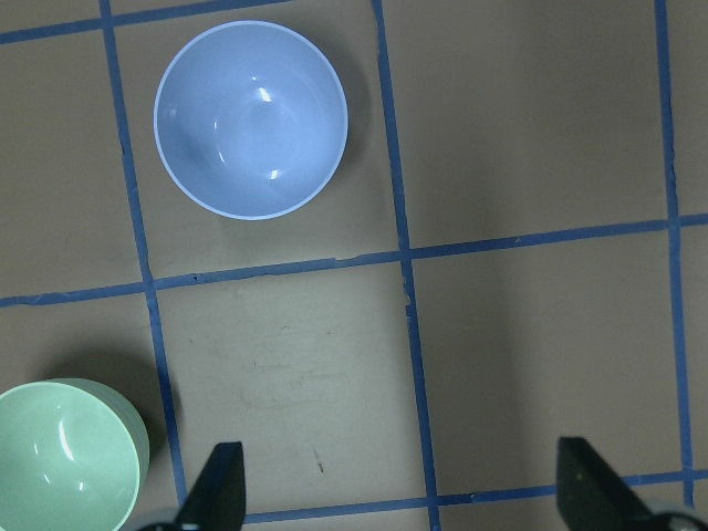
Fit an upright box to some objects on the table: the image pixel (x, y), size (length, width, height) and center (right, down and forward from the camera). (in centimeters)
light blue bowl: [250, 117]; [13.7, 13.5, 3.1]; [-7.4, -10.5, 38.9] cm

